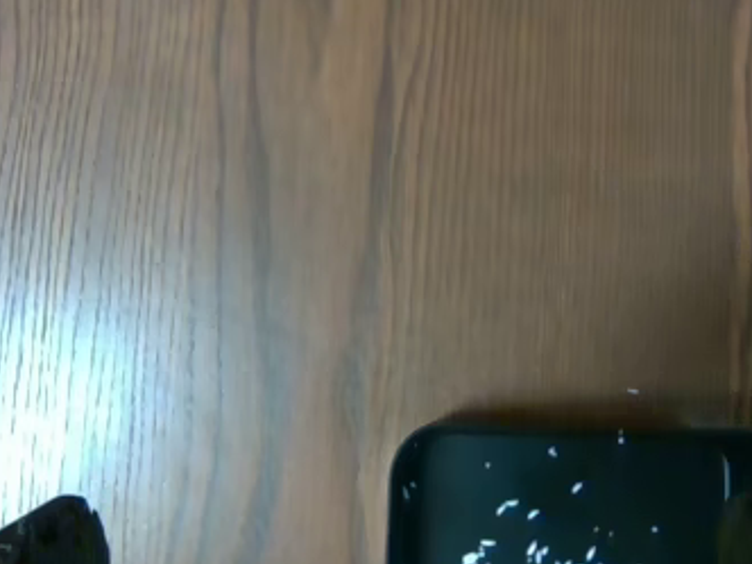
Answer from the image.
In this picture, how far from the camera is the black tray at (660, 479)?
37.1 cm
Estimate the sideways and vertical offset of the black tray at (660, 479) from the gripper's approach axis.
12.9 cm to the right; 18.4 cm down
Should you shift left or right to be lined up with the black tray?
right
